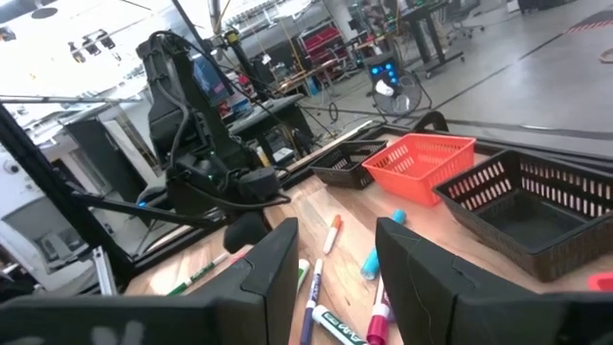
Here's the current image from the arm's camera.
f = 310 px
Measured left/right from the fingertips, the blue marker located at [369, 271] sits 62 mm to the right.
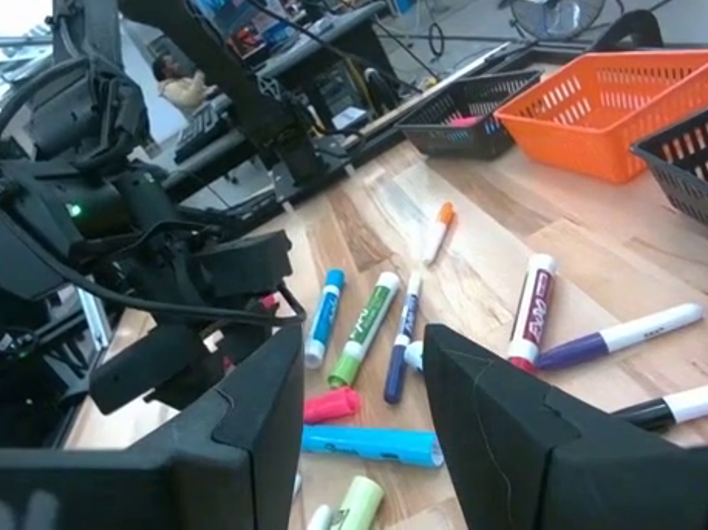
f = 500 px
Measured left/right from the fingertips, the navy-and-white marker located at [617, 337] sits 153 mm to the right.
